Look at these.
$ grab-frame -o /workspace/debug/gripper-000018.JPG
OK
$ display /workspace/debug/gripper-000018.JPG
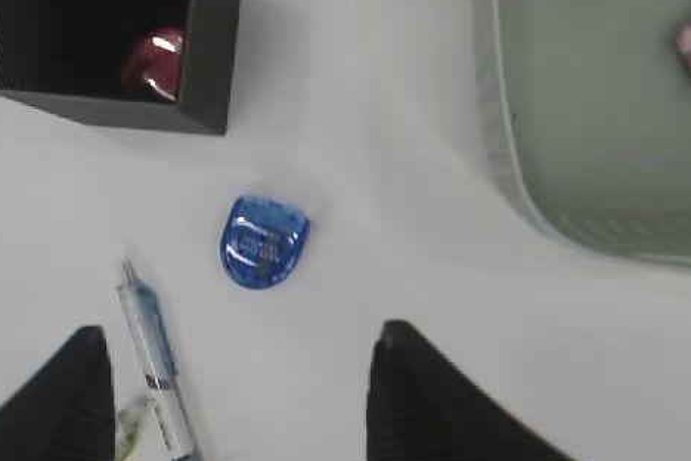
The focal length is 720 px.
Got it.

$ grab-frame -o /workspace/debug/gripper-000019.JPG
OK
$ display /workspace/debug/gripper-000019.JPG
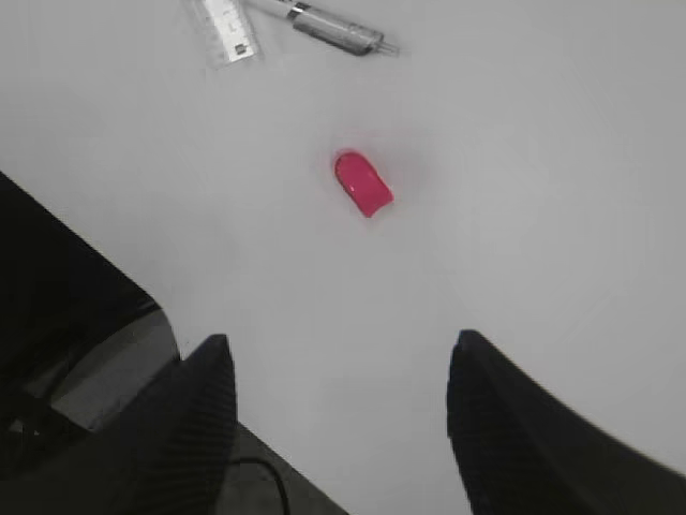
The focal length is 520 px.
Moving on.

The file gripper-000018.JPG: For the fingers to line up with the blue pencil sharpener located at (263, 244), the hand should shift 0.016 m right.
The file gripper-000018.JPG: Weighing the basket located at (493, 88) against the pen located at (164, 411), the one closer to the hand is the basket.
